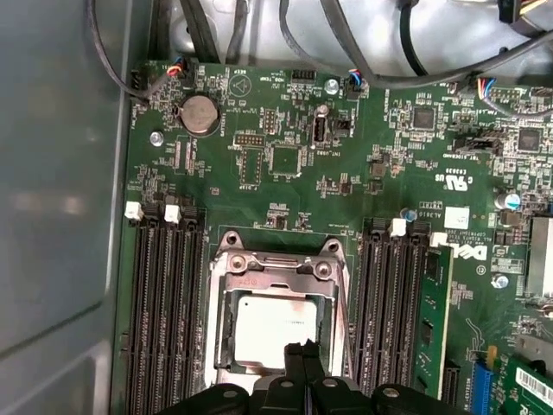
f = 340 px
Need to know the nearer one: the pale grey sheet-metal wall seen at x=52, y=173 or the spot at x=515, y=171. Between the spot at x=515, y=171 and the pale grey sheet-metal wall seen at x=52, y=173, the nearer to the camera turns out to be the pale grey sheet-metal wall seen at x=52, y=173.
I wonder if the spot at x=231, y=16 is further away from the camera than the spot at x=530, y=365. yes
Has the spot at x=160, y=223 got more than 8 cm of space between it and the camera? yes
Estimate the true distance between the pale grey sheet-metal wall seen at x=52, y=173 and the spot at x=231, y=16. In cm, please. The spot at x=231, y=16 lies at a distance from the pale grey sheet-metal wall seen at x=52, y=173 of about 13.9 cm.
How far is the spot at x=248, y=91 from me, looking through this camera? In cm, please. The spot at x=248, y=91 is at a depth of 18.9 cm.
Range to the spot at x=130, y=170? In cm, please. Along the camera's viewing axis, the spot at x=130, y=170 is 19.1 cm out.
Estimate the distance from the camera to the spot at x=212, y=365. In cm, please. The spot at x=212, y=365 has a depth from the camera of 18.9 cm.
